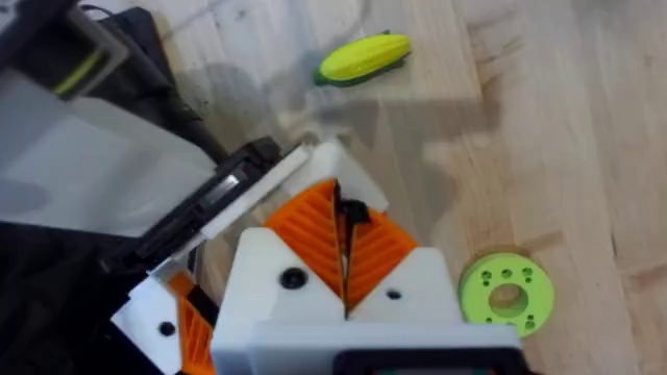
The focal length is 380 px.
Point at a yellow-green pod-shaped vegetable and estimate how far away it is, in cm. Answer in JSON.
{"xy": [373, 55], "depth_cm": 33.9}
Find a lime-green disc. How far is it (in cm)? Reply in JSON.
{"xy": [503, 269], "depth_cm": 37.3}
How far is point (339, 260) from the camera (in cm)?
15.6
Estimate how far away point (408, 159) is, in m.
0.381
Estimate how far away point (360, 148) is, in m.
0.383
